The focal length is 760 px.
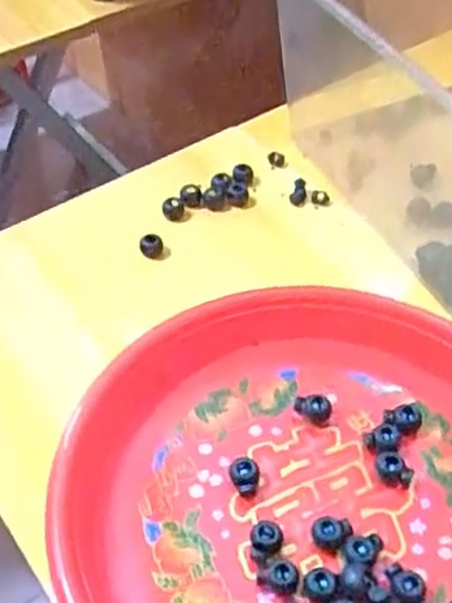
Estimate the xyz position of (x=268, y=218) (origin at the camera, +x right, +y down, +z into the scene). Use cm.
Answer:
(3.0, -5.8, 53.6)

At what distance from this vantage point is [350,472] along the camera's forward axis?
0.393 meters

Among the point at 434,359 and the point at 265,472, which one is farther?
the point at 434,359

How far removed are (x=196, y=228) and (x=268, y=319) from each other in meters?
0.114

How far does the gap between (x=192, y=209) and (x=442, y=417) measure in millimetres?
221

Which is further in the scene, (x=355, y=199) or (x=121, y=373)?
(x=355, y=199)

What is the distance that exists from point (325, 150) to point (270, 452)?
267 mm

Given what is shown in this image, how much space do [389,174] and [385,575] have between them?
0.295 metres

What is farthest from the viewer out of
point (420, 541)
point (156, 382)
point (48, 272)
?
point (48, 272)

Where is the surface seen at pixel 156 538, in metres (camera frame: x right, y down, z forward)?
(-0.033, 0.113, 0.365)

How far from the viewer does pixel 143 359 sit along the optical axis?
0.415 m

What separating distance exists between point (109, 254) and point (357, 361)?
18.9cm

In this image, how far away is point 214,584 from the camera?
35.3cm

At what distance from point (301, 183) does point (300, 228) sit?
36 mm

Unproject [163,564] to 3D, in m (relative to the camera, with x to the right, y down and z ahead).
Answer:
(-0.030, 0.123, 0.359)

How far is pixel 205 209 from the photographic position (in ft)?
1.747

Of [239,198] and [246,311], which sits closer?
[246,311]

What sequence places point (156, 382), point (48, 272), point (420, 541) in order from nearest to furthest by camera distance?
point (420, 541)
point (156, 382)
point (48, 272)

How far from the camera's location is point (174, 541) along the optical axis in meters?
0.365

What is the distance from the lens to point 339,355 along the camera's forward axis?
43.6 cm

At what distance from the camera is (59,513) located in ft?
1.148

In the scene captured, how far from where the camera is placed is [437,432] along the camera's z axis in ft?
1.341

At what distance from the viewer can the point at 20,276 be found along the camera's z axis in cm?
50.8
